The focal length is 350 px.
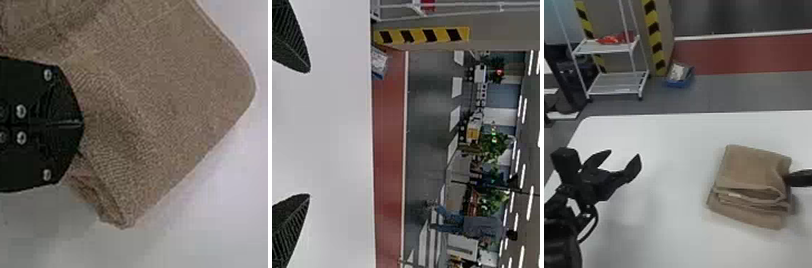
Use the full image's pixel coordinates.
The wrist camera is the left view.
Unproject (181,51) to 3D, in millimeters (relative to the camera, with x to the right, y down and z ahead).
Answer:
(39, -67, 277)

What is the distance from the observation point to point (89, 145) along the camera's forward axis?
8.62 inches

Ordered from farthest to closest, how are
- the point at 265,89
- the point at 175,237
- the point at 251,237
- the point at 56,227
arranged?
the point at 265,89, the point at 251,237, the point at 175,237, the point at 56,227

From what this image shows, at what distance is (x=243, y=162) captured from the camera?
0.309 meters

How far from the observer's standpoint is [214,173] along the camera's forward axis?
0.289 metres

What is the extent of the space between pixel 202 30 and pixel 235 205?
0.155m

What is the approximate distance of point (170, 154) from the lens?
9.48 inches

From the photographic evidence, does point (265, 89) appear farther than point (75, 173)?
Yes

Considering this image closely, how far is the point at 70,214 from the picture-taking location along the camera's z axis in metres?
0.219

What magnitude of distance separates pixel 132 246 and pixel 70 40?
142 mm

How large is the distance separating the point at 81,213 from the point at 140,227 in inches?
1.75

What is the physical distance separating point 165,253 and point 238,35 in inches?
9.50

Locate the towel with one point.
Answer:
[173,76]

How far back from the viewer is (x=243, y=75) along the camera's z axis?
30.5cm

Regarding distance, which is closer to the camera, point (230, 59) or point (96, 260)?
point (96, 260)

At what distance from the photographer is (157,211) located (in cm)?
25.3

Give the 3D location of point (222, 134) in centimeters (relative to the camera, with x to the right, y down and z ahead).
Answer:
(7.3, 0.0, 27.7)

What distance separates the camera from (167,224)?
25.4 cm
